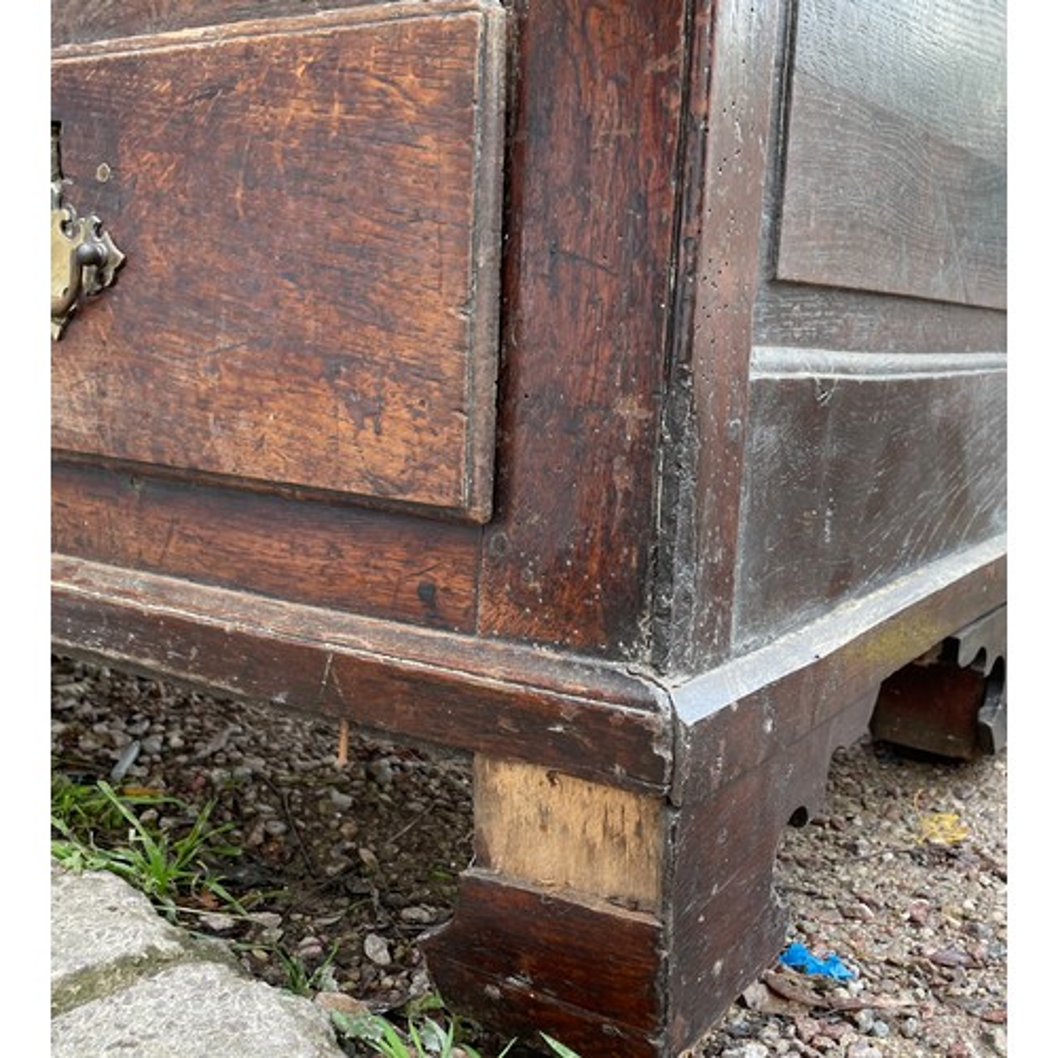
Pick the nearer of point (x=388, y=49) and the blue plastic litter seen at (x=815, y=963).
Point (x=388, y=49).
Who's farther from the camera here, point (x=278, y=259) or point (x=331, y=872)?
Point (x=331, y=872).
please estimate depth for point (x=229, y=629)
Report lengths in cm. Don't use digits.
One hundred four centimetres.
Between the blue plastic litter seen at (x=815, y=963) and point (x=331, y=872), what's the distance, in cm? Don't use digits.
Thirty centimetres.
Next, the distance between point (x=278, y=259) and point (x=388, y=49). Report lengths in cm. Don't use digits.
Twelve centimetres.
